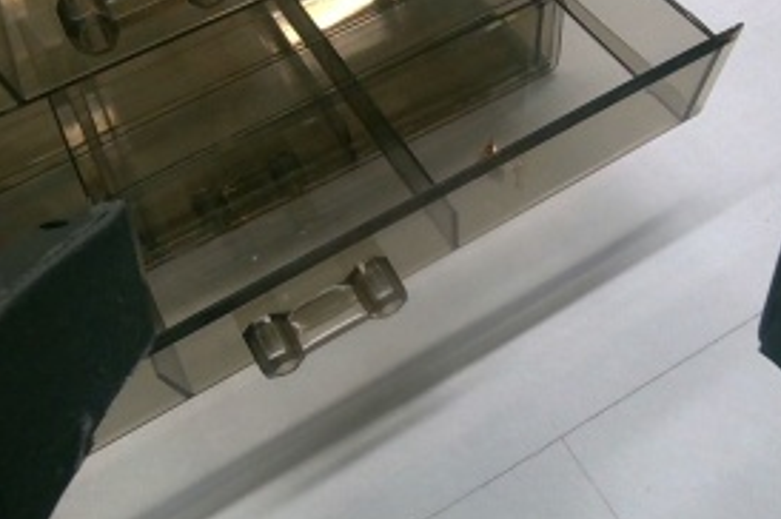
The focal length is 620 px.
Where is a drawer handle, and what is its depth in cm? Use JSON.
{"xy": [283, 335], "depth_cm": 12.8}
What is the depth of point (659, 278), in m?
0.180
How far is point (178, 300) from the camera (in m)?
0.193
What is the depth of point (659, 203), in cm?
19.3
